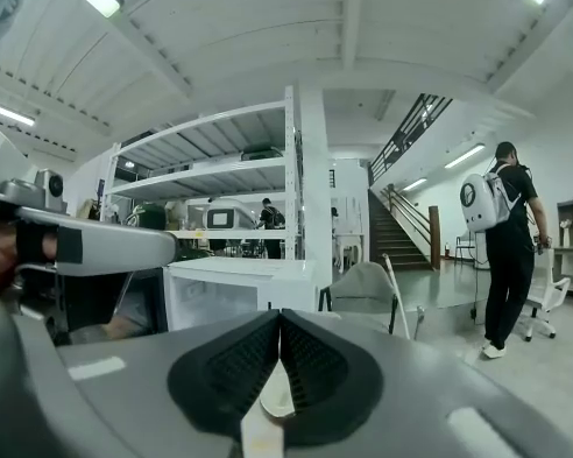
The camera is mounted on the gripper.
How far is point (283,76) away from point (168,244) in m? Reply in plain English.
Point (283,76) and point (168,244) are 2.19 meters apart.
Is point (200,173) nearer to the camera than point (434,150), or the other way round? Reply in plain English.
Between point (434,150) and point (200,173), the one closer to the camera is point (200,173).
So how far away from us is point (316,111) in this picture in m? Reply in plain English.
The camera sees point (316,111) at a depth of 1.38 meters.
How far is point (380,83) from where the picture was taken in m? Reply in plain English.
Point (380,83) is at a depth of 1.40 meters.
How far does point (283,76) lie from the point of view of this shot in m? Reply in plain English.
From where the picture was taken, point (283,76) is about 1.54 meters away.
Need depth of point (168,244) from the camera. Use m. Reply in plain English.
Point (168,244) sits 0.10 meters from the camera.
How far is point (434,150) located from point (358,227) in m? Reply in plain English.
The Euclidean distance from point (434,150) to point (358,227) measures 2.55 meters.
